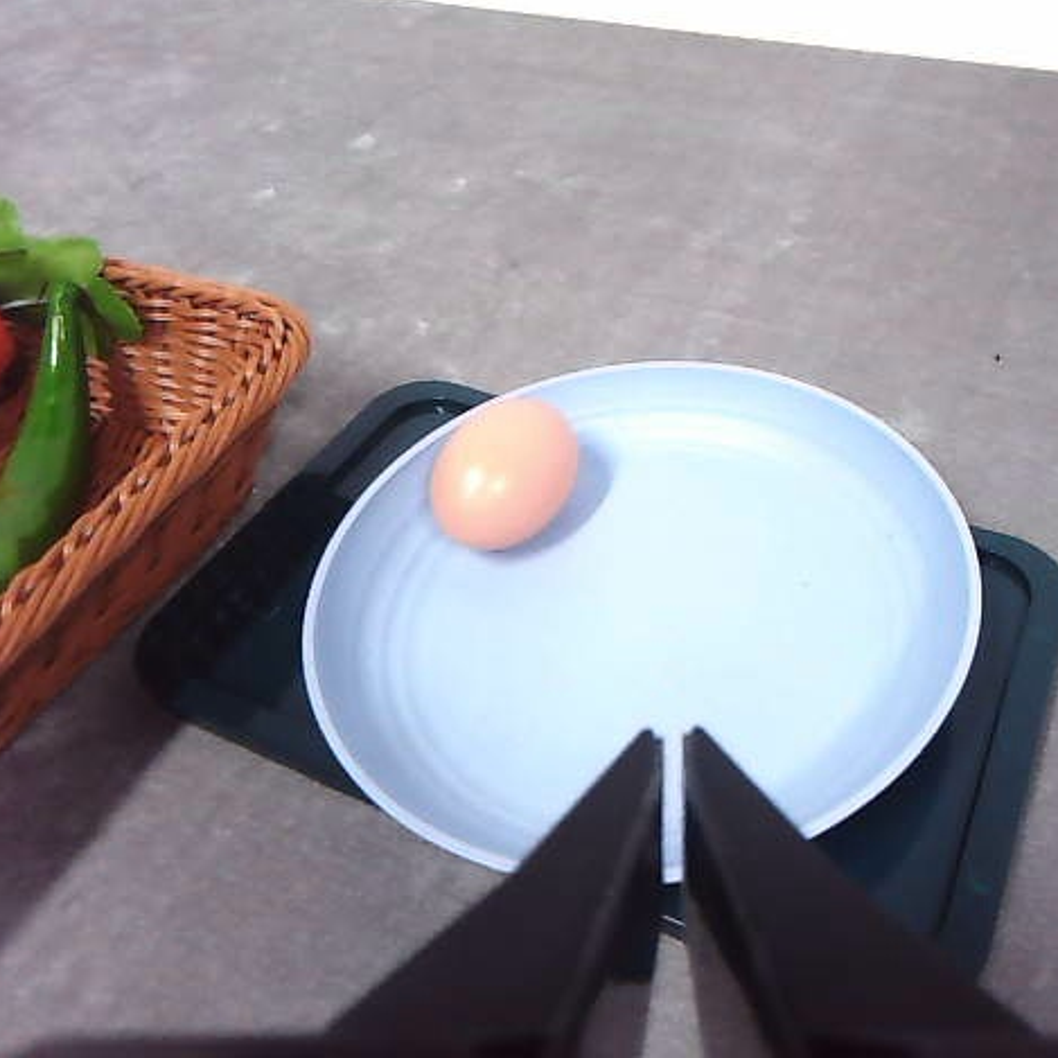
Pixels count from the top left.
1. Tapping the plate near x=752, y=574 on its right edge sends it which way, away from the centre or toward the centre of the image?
toward the centre
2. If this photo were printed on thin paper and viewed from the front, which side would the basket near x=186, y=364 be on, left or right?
left
